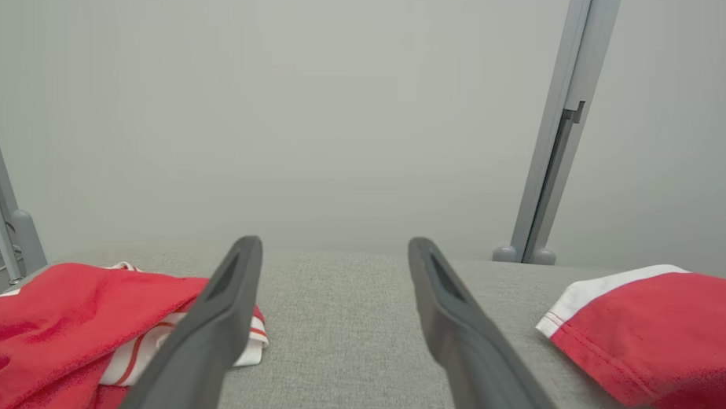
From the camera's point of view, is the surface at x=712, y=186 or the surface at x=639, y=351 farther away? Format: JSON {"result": "surface at x=712, y=186"}
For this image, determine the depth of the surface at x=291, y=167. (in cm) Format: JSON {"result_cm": 66.9}
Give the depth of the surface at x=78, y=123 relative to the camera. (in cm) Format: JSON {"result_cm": 65.4}
